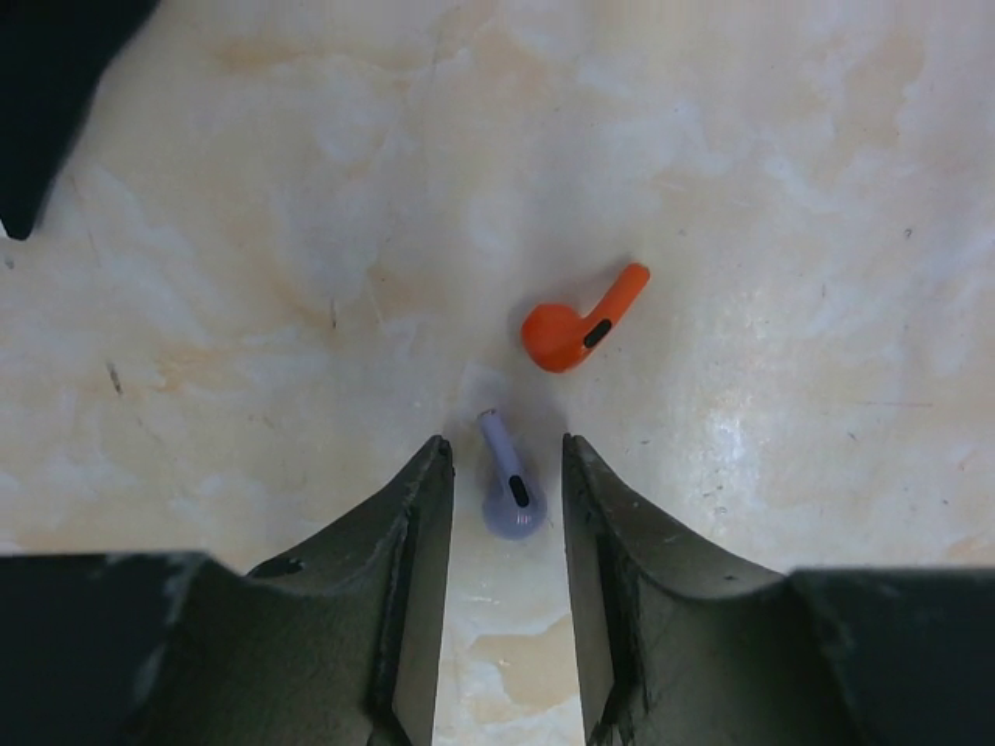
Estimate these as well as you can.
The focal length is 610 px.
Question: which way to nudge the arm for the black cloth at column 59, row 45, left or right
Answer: left

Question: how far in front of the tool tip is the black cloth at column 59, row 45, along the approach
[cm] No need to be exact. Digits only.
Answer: 5

